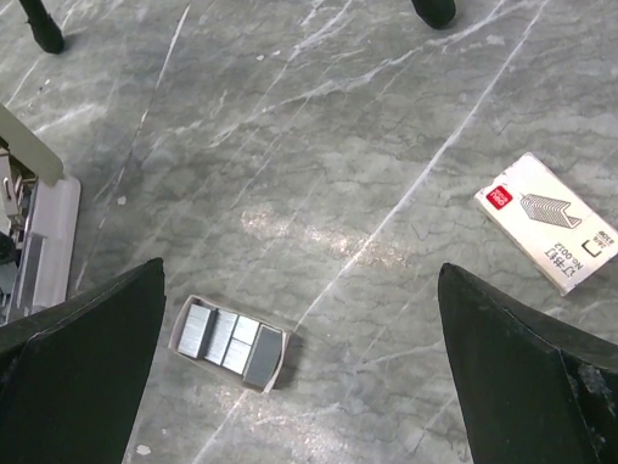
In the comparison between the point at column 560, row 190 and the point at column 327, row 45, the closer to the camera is the point at column 560, row 190.
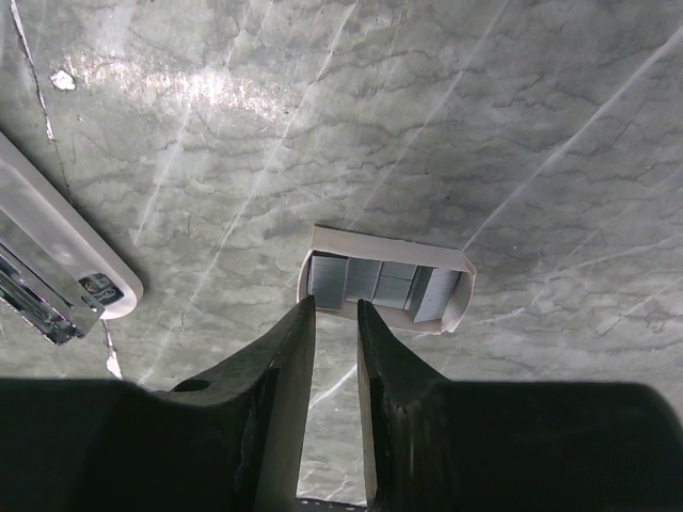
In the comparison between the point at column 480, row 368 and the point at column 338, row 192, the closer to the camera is the point at column 338, row 192.
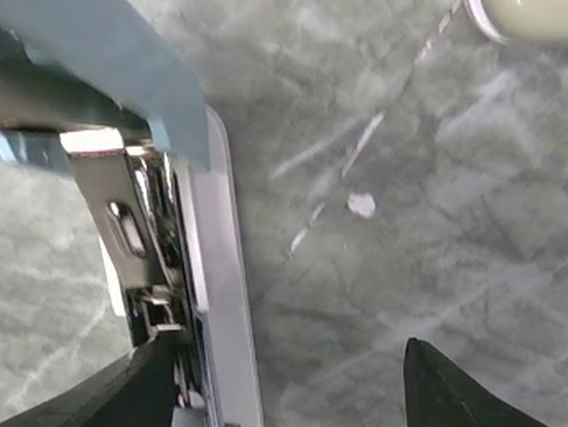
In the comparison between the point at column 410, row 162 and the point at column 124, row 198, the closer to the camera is the point at column 124, row 198.
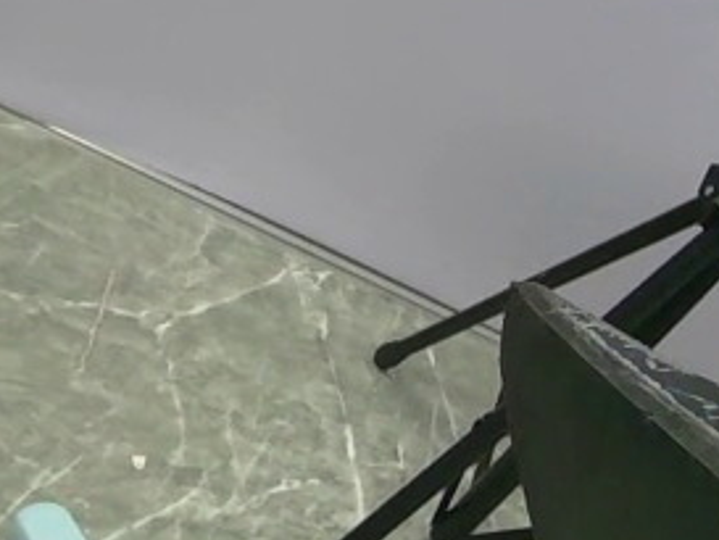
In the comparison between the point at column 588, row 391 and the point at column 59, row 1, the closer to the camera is the point at column 588, row 391.
